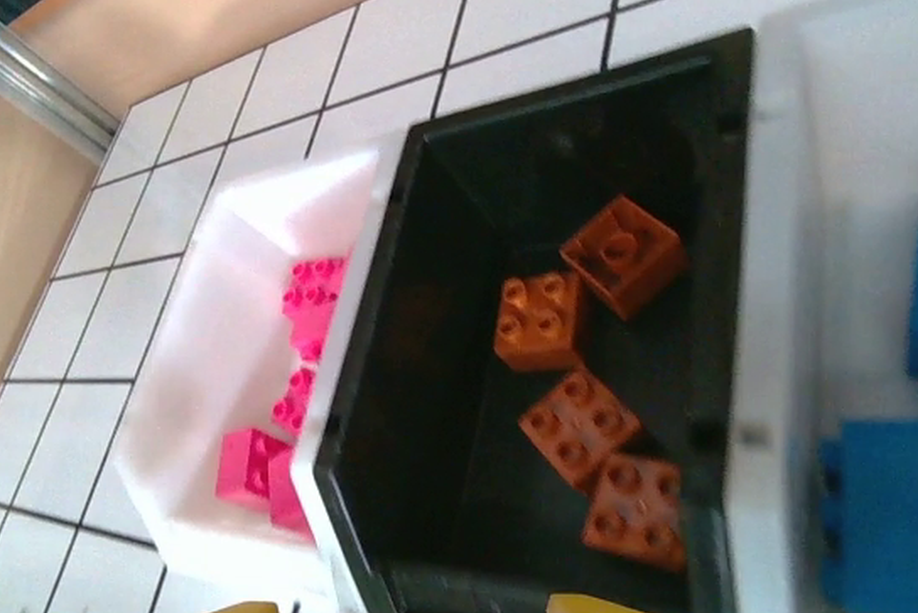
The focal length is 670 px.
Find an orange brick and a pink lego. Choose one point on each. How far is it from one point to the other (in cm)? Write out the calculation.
Orange brick: at (630, 524), depth ≈ 20.7 cm
Pink lego: at (248, 450), depth ≈ 30.4 cm
Offset in the image plane ≈ 14.1 cm
Depth offset = 30.4 - 20.7 = 9.7 cm
Distance = √(offset in the image plane² + depth offset²) = √(14.1² + 9.7²) = 17.1 cm
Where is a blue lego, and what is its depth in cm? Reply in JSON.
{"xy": [878, 507], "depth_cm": 16.2}
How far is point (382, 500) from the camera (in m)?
0.226
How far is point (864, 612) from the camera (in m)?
0.156
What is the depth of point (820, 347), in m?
0.209
